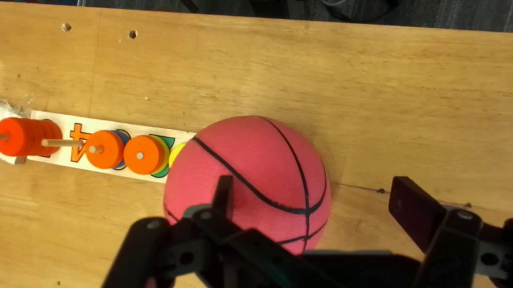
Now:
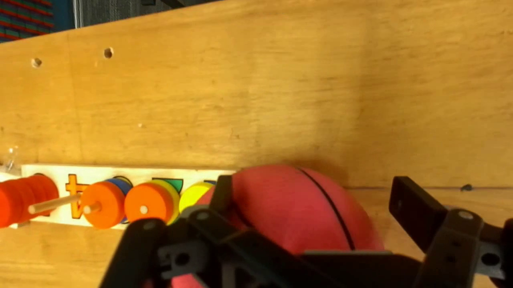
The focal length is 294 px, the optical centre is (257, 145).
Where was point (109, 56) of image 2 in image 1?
[133, 37]
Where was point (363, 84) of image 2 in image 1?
[326, 102]
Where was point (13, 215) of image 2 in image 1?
[24, 146]
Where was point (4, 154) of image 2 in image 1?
[15, 98]
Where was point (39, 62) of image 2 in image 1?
[69, 28]
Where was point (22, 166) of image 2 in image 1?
[32, 111]
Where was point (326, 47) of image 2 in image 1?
[304, 69]
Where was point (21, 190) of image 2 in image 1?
[35, 128]
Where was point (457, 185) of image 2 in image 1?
[377, 188]
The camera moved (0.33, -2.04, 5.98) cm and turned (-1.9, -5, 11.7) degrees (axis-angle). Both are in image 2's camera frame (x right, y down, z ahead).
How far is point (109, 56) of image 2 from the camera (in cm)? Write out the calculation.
Match in image 1: (133, 37)
Lens distortion: small
Without the rotation = (133, 37) rotated by (1.9, 5, -11.7) degrees = (141, 54)
Shift in x = 141 − 109 = 32 px
Pixels from centre = 141 − 257 = -116 px
Depth = (focal length × move right − pixels from centre × move ahead) ÷ shift = (294 × 0.33 − (-116) × 5.98) ÷ 32 = (97.02 − (-693.68)) ÷ 32 = 790.7 ÷ 32 = 24.7 cm
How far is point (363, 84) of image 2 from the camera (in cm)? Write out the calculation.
Match in image 1: (326, 102)
Lens distortion: small
Without the rotation = (326, 102) rotated by (1.9, 5, -11.7) degrees = (342, 75)
Shift in x = 342 − 363 = -21 px
Pixels from centre = 342 − 257 = 85 px
Depth = (focal length × move right − pixels from centre × move ahead) ÷ shift = (294 × 0.33 − 85 × 5.98) ÷ (-21) = (97.02 − 508.3) ÷ (-21) = -411.28 ÷ (-21) = 19.6 cm
